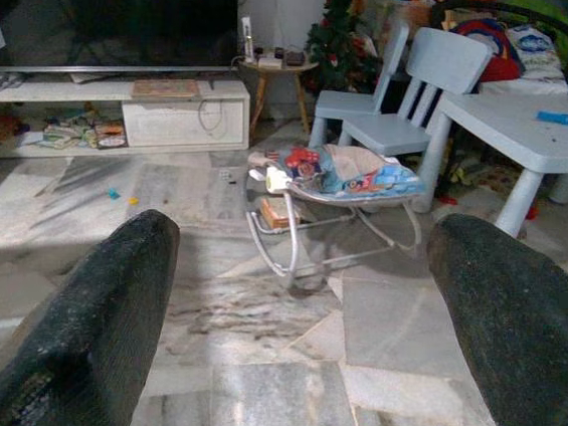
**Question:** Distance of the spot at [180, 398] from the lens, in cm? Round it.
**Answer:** 92 cm

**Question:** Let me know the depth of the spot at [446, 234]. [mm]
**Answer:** 95 mm

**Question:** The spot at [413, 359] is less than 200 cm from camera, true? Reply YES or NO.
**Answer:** YES

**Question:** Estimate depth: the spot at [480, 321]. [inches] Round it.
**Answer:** 3 in

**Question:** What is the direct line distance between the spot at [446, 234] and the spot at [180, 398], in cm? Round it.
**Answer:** 96 cm

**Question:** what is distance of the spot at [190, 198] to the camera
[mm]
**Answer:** 1576 mm

